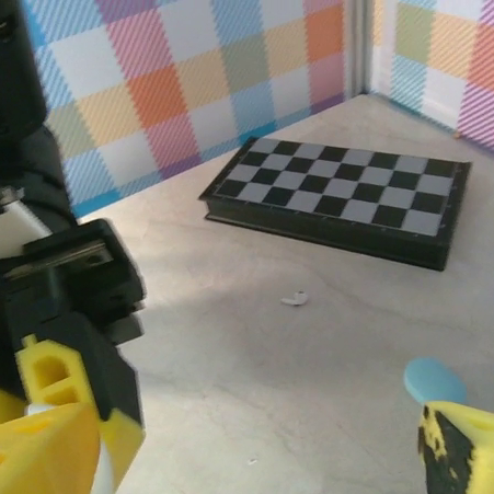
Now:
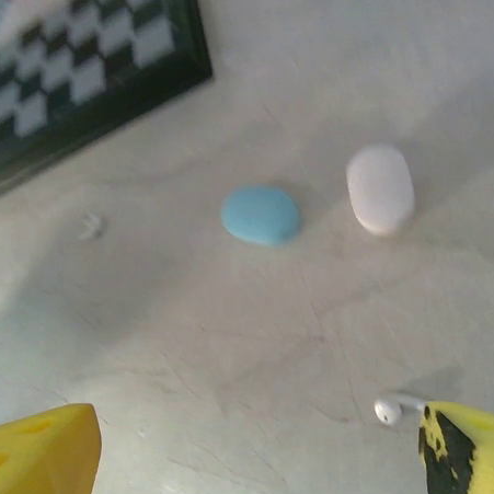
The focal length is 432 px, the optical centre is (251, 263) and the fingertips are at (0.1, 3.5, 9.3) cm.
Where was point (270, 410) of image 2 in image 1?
out of view
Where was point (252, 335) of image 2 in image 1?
[376, 458]
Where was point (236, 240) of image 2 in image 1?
[400, 385]
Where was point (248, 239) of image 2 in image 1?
[413, 393]
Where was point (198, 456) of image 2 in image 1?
out of view
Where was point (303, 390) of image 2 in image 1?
out of view
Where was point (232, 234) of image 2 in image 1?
[405, 382]
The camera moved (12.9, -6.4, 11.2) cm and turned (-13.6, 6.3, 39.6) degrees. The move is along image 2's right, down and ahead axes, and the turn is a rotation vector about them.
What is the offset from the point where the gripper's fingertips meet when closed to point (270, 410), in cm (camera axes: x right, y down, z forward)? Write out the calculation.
In image 1: out of view, so can't triangulate
Depth by eye ≈ 30.0 cm
Right of the camera = (x − centre x) × depth / focal length = (270 − 251) × 30.0 / 432 = 1.3 cm
Down from the camera = (y − centre y) × depth / focal length = (410 − 263) × 30.0 / 432 = 10.2 cm
From the fingertips = (right, down, depth) − fingertips = (1.3, 10.2, 30.0) − (0.1, 3.5, 9.3) = (1.2, 6.7, 20.7) cm
Would closing now pinch that exact spot? no
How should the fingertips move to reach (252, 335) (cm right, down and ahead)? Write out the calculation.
In image 1: (376, 458)
Lens distortion: small
Without the rotation = (376, 458) rotated by (13.6, -6.3, -39.6) degrees = (379, 251)
Shift in x = 379 − 252 = 127 px
Pixels from centre = 379 − 251 = 128 px
Depth = (focal length × move right − pixels from centre × move ahead) / shift = (432 × 12.9 − 128 × 11.2) / 127 = (5572.8 − 1433.6) / 127 = 4139.2 / 127 = 32.6 cm
Right of the camera = (x − centre x) × depth / focal length = (252 − 251) × 32.6 / 432 = 0.1 cm
Down from the camera = (y − centre y) × depth / focal length = (335 − 263) × 32.6 / 432 = 5.4 cm
From the fingertips = (right, down, depth) − fingertips = (0.1, 5.4, 32.6) − (0.1, 3.5, 9.3) = (0.0, 1.9, 23.3) cm
Would closing now pinch that exact spot? no
